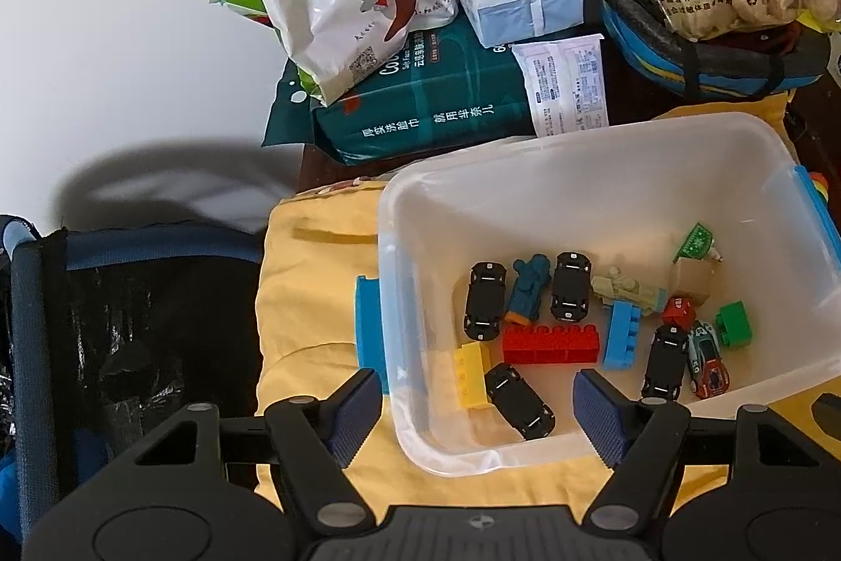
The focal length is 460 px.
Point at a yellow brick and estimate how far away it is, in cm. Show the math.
Position in the image: (471, 373)
Edges: (471, 343), (477, 408)
Size in the image = sqrt((477 - 471)**2 + (408 - 343)**2) = 65 px
Real size ~ 5.1 cm
Distance = focal length * real size / size in the image = 460 * 5.1 / 65 = 36.1 cm
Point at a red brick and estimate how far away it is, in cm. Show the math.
Position in the image: (552, 344)
Edges: (501, 344), (600, 344)
Size in the image = 600 - 501 = 99 px
Real size ~ 7.6 cm
Distance = focal length * real size / size in the image = 460 * 7.6 / 99 = 35.3 cm
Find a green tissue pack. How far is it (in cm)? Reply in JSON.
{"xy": [415, 106], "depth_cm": 42.9}
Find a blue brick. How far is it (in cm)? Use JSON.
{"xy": [621, 335], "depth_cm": 34.1}
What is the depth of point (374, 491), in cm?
33.8
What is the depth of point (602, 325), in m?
0.364
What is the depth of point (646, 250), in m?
0.386
